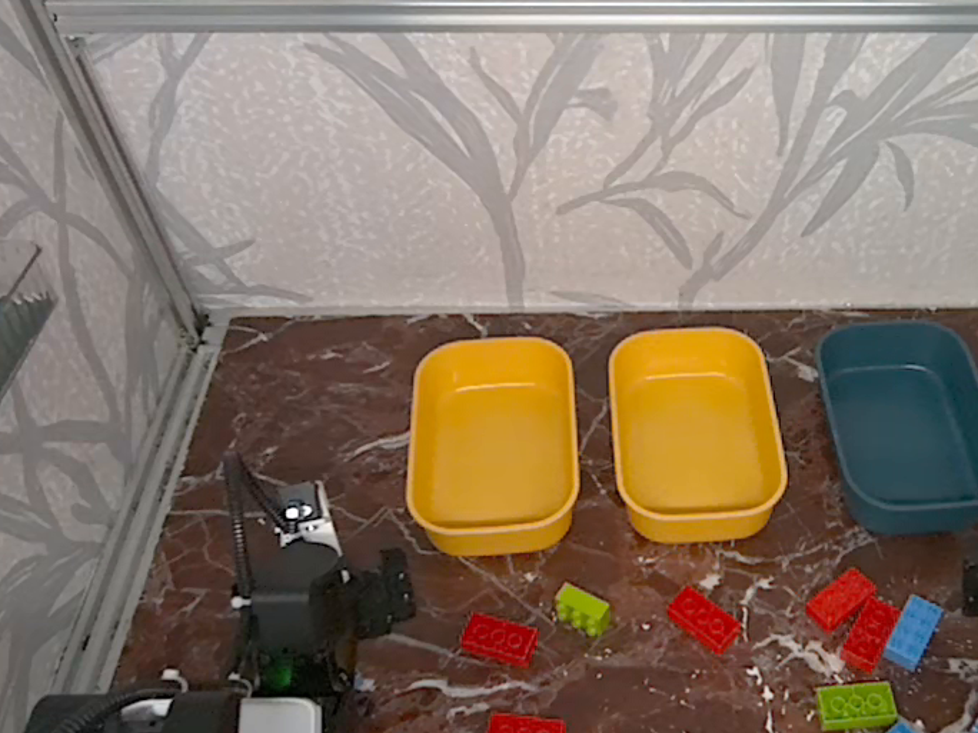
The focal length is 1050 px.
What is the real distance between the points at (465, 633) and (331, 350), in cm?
41.8
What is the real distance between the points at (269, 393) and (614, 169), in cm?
45.3
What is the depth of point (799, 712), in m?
0.92
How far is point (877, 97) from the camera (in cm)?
106.2
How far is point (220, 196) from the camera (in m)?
1.14
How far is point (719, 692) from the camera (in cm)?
93.5
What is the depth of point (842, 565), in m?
1.02
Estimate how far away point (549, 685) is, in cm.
94.3
